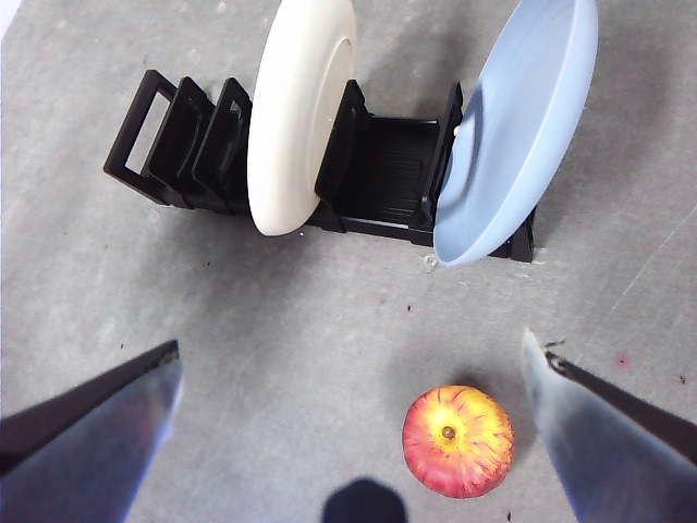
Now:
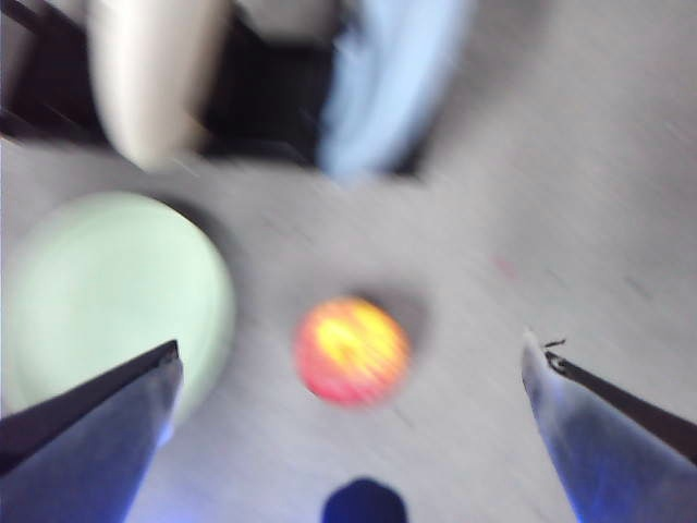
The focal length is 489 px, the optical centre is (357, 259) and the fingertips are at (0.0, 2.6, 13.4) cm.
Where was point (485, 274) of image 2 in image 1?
[600, 367]
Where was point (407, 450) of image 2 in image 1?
out of view
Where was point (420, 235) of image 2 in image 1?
[531, 321]
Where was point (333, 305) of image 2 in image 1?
[439, 386]
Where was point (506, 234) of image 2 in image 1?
[625, 327]
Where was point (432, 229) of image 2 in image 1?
[544, 315]
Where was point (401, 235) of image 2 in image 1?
[511, 320]
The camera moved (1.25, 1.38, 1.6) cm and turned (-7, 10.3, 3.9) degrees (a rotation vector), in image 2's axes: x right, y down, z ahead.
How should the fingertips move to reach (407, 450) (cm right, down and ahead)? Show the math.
Same point in image 1: out of view, so can't triangulate
Estimated depth: about 34.9 cm
Right of the camera = (x - centre x) * depth / focal length = (407 - 357) * 34.9 / 489 = 3.6 cm
Down from the camera = (y - centre y) * depth / focal length = (450 - 259) * 34.9 / 489 = 13.6 cm
From the fingertips = (right, down, depth) - fingertips = (3.6, 13.6, 34.9) - (0.0, 2.6, 13.4) = (3.6, 11.0, 21.5) cm
Would the fingertips close on that exact spot? no
